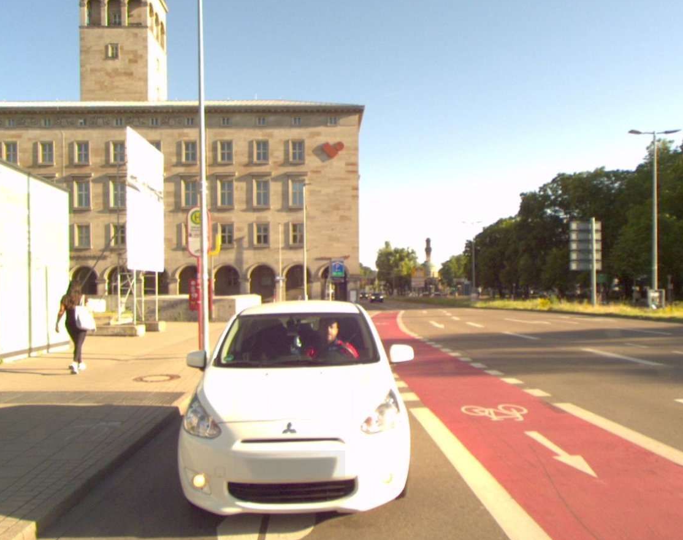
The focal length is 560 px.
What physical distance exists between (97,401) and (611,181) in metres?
81.8

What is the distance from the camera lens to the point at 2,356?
37.3ft

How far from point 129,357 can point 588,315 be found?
22747 mm

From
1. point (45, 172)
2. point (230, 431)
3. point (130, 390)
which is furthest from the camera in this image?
point (45, 172)

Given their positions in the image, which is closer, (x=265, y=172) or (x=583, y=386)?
(x=583, y=386)

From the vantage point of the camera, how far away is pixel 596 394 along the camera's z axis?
8.48m

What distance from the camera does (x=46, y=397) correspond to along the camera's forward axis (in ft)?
27.1

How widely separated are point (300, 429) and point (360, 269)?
173 feet

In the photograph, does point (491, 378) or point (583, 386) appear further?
point (491, 378)

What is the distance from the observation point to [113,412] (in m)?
7.31

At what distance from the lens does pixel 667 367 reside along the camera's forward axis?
10.8m

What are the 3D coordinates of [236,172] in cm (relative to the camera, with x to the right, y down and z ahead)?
(-1048, -962, 5594)

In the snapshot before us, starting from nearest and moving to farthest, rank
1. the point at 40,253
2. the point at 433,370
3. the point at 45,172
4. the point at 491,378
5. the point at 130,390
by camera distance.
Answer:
the point at 130,390, the point at 491,378, the point at 433,370, the point at 40,253, the point at 45,172

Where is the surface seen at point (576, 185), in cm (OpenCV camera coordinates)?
(3118, -1113, 7559)

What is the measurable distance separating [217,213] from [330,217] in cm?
1131

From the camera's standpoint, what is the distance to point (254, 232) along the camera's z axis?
5607 centimetres

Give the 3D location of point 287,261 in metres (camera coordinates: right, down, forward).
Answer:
(-5.51, -0.83, 56.08)

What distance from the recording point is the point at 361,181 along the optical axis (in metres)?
56.5

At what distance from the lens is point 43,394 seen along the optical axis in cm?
854

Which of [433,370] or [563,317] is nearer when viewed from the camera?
[433,370]

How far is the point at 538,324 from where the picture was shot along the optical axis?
2290cm

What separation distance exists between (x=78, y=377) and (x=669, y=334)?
54.6 feet

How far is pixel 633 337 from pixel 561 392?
951 cm
